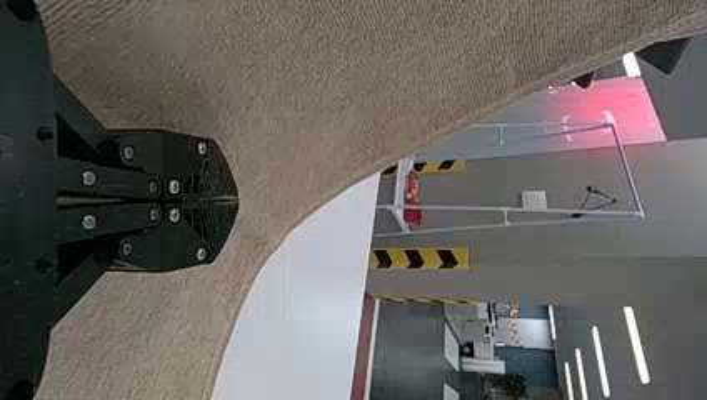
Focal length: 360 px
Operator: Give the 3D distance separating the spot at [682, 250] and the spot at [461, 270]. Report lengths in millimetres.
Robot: 1028
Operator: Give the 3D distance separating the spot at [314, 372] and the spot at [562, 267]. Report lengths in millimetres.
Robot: 1926
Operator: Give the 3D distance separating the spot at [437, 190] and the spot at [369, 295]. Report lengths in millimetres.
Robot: 1107
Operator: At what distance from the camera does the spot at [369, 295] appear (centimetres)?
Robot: 289
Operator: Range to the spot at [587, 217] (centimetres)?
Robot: 184
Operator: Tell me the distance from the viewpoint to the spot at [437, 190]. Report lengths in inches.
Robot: 90
